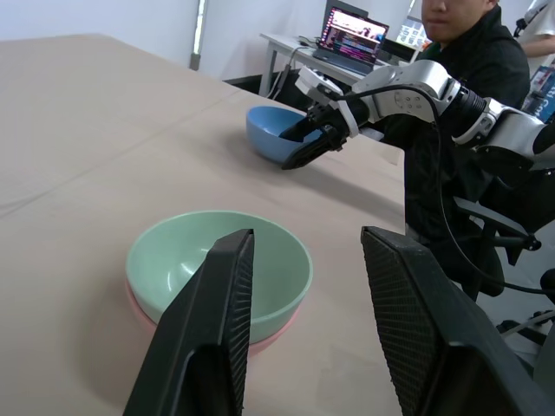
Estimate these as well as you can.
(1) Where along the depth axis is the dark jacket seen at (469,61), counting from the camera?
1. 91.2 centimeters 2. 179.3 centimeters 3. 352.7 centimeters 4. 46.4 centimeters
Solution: 1
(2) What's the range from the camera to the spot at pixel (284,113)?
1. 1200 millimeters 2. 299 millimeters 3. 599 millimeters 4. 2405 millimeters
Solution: 3
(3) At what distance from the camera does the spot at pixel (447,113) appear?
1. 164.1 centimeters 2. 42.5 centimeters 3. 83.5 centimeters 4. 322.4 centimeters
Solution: 2
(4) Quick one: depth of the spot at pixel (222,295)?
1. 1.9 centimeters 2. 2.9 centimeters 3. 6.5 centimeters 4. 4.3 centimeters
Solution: 3
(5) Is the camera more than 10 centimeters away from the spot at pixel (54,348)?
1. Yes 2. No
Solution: 1
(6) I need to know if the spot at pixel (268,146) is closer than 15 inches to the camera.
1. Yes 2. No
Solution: 2
